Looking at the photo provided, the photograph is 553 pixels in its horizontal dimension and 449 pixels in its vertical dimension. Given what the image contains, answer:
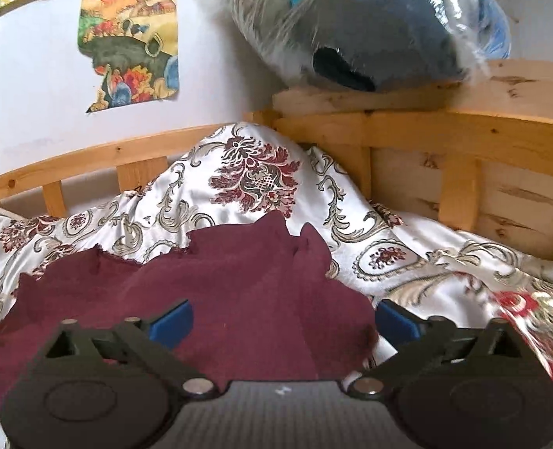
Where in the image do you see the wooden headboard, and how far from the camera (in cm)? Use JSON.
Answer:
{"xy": [477, 125], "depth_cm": 24.5}

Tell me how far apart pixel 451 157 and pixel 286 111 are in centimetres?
44.4

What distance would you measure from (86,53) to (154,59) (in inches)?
7.23

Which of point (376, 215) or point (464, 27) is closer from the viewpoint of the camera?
point (464, 27)

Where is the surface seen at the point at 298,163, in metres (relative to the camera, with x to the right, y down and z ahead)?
(0.038, -0.108, 0.504)

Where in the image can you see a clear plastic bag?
(379,23)

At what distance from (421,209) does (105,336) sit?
0.398m

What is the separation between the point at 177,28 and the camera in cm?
58.7

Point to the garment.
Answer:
[211,285]

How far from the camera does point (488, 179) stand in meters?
0.271

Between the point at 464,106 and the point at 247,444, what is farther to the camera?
the point at 464,106

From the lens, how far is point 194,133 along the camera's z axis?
62.2 cm

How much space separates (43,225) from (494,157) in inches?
29.97

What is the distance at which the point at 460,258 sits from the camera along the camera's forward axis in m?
0.269

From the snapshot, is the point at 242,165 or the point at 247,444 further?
the point at 242,165

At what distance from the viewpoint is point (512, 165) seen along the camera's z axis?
0.719ft

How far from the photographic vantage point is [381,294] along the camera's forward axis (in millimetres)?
207

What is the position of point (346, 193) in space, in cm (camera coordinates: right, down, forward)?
(10.1, -4.5, 40.9)

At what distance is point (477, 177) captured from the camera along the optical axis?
0.271 meters

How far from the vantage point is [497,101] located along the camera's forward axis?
0.768 ft
